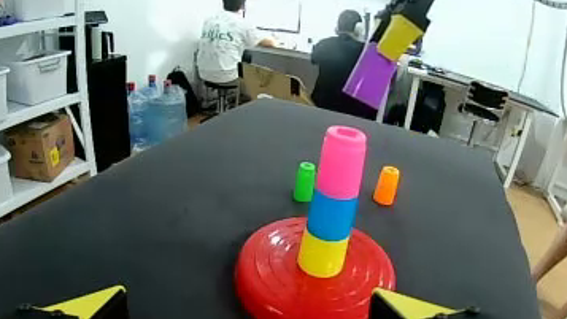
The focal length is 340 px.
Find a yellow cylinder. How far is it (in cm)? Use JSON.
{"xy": [321, 257], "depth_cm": 30.7}
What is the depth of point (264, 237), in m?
0.372
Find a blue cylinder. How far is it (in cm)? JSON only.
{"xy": [332, 218], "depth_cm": 28.6}
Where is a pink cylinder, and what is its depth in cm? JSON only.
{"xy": [343, 154], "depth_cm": 25.7}
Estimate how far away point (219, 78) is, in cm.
237.6
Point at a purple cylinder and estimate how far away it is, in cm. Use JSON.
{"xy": [367, 84], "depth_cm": 26.8}
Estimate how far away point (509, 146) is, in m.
2.351
